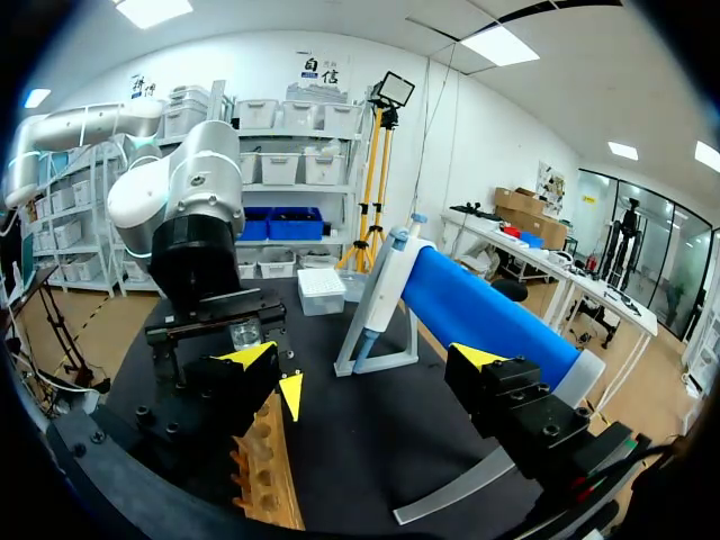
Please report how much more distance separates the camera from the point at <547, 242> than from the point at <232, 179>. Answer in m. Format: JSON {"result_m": 2.132}
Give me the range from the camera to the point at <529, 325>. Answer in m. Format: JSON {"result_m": 0.132}
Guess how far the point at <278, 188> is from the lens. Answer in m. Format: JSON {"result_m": 1.584}
